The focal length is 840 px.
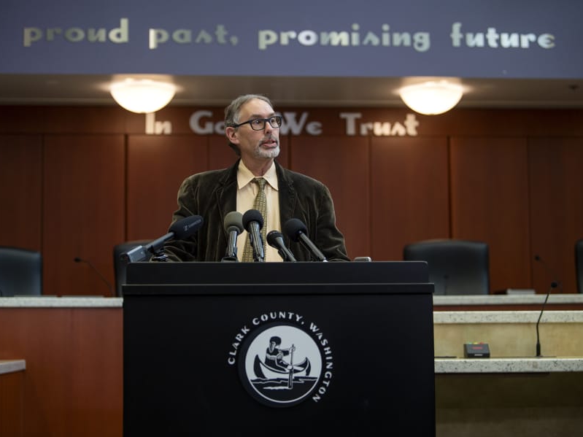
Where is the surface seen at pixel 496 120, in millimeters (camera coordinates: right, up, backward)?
(1930, 921, -7964)

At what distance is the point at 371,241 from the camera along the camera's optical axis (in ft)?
25.5

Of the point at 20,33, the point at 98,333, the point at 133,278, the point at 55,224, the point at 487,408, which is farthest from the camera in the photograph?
the point at 55,224

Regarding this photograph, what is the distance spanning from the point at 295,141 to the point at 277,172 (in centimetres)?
506

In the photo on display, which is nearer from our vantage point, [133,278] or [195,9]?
[133,278]

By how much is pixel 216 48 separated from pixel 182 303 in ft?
16.0

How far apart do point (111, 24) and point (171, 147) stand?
1687mm

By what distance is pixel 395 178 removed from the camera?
25.8 feet

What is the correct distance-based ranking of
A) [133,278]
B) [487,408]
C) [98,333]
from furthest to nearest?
[98,333]
[487,408]
[133,278]

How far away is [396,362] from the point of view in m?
1.77

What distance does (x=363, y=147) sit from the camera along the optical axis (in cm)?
788

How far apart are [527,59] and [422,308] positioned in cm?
521

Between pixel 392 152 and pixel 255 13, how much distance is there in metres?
2.17

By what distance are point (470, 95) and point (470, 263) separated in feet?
6.88

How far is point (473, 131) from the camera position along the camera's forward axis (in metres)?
7.94

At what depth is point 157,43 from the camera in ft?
20.8

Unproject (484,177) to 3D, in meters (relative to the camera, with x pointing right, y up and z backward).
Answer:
(1.80, 0.38, -7.92)

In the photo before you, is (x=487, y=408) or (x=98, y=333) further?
(x=98, y=333)

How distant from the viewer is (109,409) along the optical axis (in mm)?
4323

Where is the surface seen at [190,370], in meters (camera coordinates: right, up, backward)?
(-0.21, -0.31, -1.73)

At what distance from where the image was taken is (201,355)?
1.73 m

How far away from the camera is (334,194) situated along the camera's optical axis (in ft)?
25.7

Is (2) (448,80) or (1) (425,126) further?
(1) (425,126)
